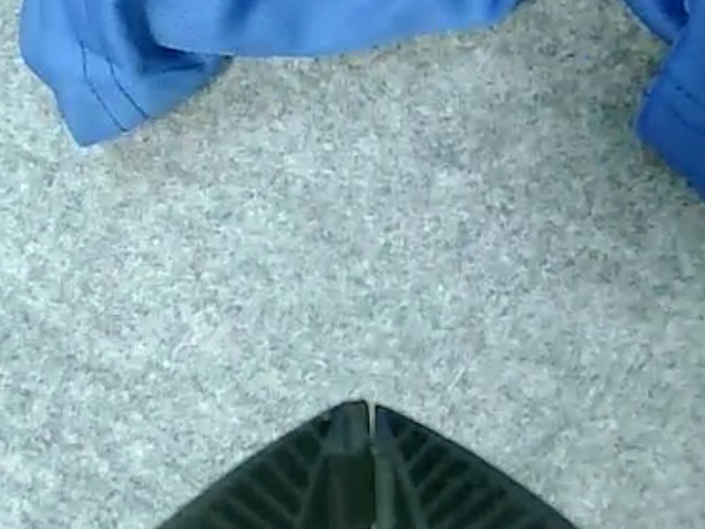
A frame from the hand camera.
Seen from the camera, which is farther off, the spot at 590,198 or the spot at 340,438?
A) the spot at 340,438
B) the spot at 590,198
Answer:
B
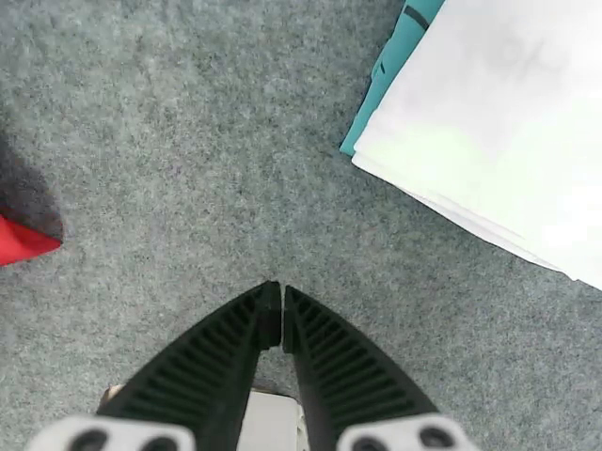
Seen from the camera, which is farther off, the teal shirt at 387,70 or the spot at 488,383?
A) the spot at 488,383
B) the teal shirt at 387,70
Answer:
A
